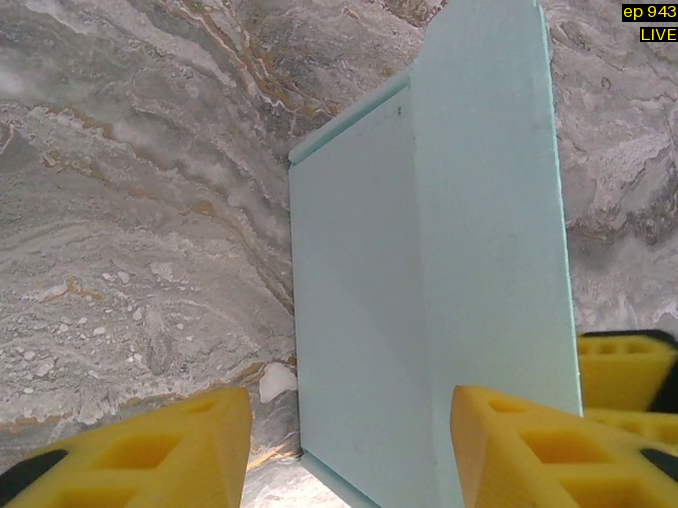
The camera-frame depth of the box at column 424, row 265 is 12.7 centimeters.
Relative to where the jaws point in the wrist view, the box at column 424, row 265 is 1.4 centimeters up.
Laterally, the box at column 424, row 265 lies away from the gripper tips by 2.3 centimeters to the right.
